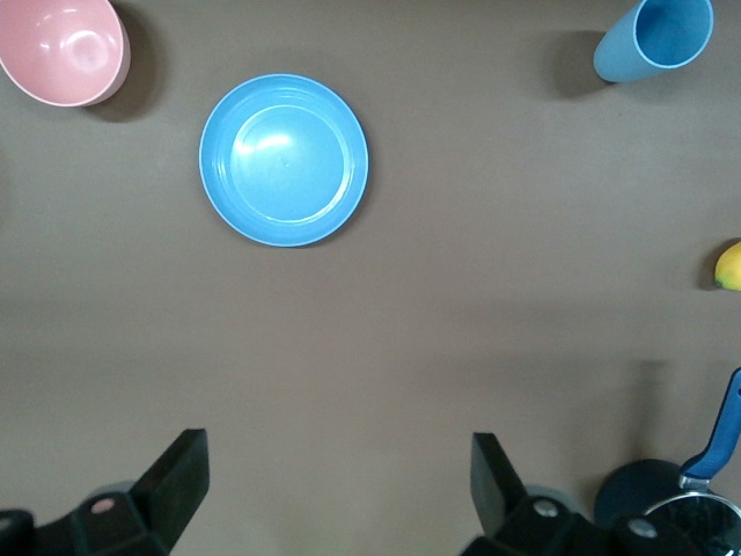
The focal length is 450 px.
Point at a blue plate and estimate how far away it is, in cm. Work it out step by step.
Pixel: (284, 161)
Edge pixels: (284, 74), (284, 247)
Span in the image = 247 − 74 = 173 px
Actual span ≈ 20.1 cm
Distance = focal length × actual span / span in the image = 450 × 20.1 / 173 = 52.3 cm
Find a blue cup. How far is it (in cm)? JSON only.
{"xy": [654, 42], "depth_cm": 50.4}
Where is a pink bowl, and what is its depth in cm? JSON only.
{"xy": [59, 46], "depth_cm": 51.6}
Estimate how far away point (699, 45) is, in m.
0.451
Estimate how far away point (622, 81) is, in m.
0.529
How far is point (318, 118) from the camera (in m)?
0.534
